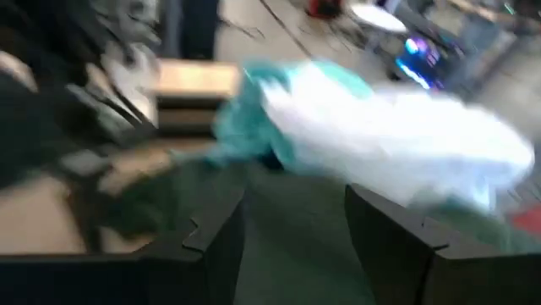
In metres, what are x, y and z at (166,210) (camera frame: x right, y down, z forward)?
(-0.090, 0.050, 0.239)

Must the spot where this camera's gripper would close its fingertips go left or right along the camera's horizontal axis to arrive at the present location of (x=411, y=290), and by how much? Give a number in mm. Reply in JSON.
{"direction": "right", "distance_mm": 23}

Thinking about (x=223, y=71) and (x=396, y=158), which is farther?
(x=223, y=71)

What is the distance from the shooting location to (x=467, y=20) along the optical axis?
8.175ft

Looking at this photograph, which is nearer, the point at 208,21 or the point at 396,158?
the point at 396,158

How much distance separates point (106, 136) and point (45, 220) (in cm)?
10.5

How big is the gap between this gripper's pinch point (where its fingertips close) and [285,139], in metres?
0.087

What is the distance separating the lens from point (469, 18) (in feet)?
8.114

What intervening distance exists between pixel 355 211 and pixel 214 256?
5.3 cm

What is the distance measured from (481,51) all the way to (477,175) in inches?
123.25

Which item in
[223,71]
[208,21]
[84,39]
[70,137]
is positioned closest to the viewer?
[70,137]

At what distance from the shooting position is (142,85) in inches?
14.25

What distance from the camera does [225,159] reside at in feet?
0.782

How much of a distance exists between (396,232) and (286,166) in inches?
5.09

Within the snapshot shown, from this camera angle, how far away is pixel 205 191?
9.07 inches

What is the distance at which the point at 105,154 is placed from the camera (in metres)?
0.196

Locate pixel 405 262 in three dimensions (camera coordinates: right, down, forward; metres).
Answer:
(0.034, 0.027, 0.067)

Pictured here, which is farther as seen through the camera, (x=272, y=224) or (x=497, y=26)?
(x=497, y=26)

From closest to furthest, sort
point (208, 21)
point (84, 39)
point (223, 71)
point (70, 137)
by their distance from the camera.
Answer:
1. point (70, 137)
2. point (84, 39)
3. point (223, 71)
4. point (208, 21)

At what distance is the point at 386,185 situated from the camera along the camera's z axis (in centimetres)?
18.6

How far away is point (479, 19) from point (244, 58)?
2.119 meters

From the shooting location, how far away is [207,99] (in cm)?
40.4

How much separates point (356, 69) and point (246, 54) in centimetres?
115.5

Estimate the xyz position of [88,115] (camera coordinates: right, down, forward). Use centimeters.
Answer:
(-12.3, -2.5, 18.5)

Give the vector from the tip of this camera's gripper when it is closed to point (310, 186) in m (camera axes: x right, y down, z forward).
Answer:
(0.018, 0.005, 0.083)

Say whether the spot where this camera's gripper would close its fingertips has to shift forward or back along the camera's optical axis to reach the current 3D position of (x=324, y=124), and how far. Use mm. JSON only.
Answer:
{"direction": "forward", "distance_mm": 71}

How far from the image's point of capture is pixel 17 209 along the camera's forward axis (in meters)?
0.230
